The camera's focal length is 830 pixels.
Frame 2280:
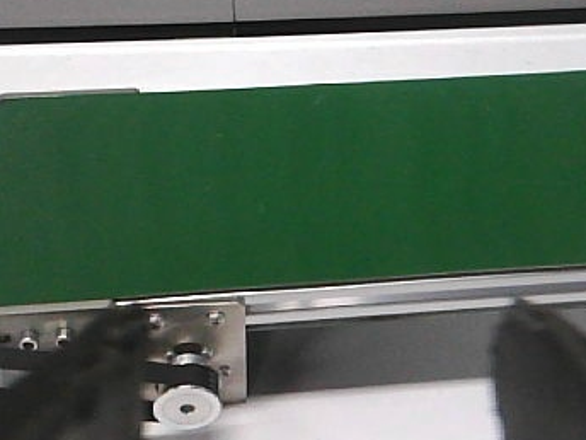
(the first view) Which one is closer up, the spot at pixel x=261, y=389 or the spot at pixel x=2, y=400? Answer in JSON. {"value": "spot at pixel x=2, y=400"}
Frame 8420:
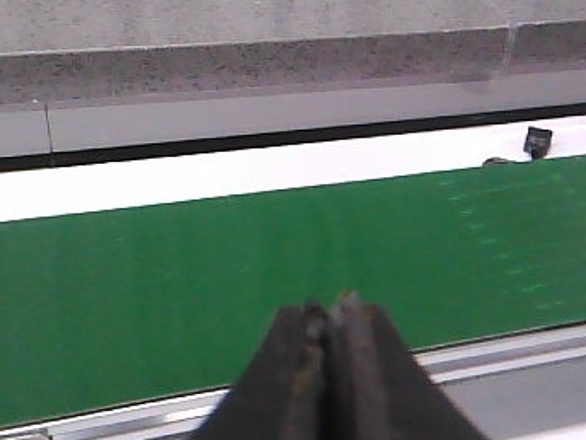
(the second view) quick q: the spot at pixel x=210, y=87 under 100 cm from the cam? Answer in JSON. {"value": true}
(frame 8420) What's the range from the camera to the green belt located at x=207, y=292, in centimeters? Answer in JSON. {"value_cm": 42.0}
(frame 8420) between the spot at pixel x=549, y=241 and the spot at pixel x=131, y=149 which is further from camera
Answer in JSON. {"value": "spot at pixel x=131, y=149"}
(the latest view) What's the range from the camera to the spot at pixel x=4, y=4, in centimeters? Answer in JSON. {"value_cm": 66.6}
